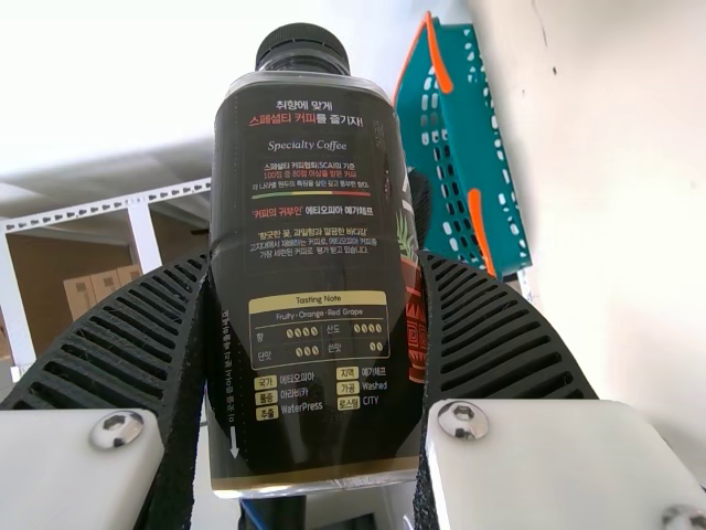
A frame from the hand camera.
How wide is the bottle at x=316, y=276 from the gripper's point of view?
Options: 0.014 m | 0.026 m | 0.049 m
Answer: 0.049 m
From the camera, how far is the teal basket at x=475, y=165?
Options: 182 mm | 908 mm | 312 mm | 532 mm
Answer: 532 mm
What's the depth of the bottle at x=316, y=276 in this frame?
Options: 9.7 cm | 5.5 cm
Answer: 9.7 cm
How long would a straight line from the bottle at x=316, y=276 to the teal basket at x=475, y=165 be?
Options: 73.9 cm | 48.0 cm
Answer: 48.0 cm
